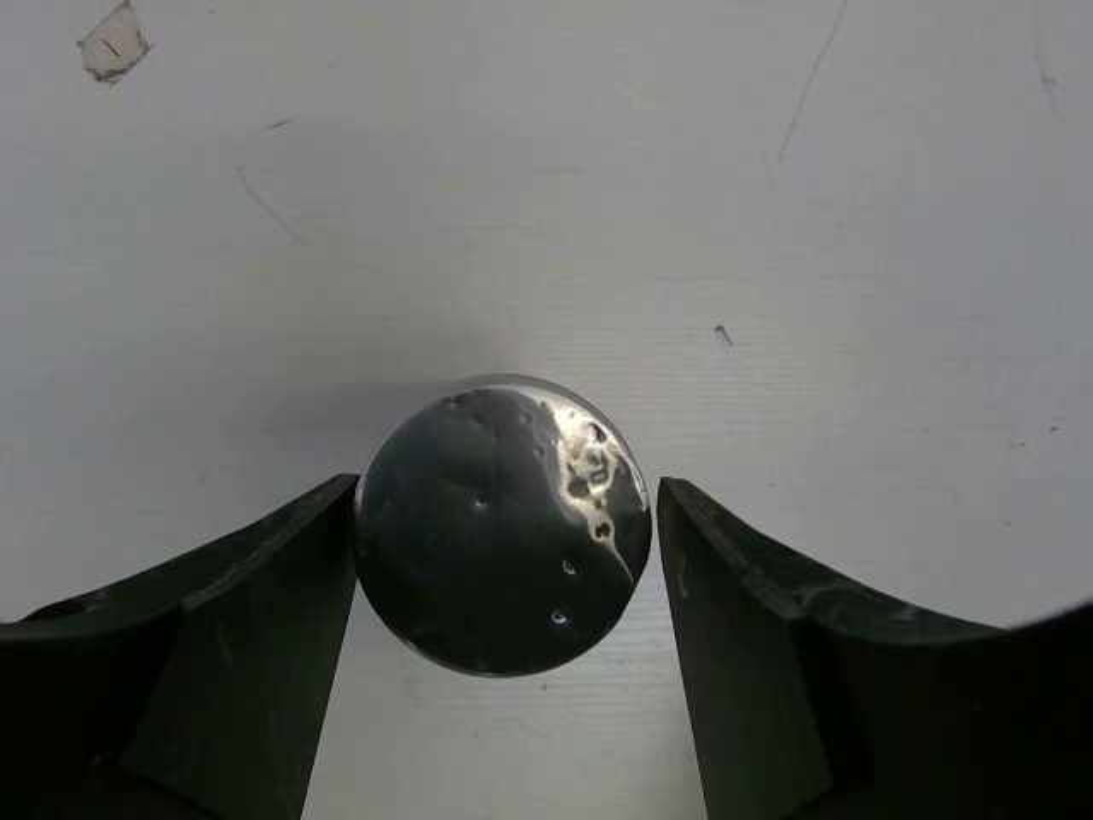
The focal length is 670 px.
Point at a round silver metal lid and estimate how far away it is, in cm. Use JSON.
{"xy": [504, 521], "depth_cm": 12.6}
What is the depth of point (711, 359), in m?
0.279
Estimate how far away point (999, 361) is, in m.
0.284
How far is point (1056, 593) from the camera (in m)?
0.289
